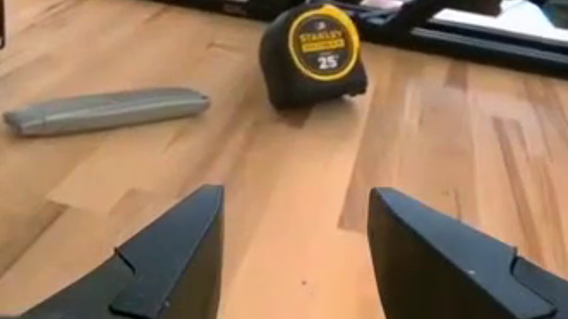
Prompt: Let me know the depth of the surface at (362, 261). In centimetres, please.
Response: about 33.7 cm

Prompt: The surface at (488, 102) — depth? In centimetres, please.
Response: about 53.9 cm

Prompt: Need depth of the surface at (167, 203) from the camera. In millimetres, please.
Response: about 356 mm

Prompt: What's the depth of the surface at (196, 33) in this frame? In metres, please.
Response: about 0.596 m

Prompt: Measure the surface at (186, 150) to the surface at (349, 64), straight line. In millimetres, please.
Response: about 156 mm

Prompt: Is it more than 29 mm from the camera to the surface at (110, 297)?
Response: yes

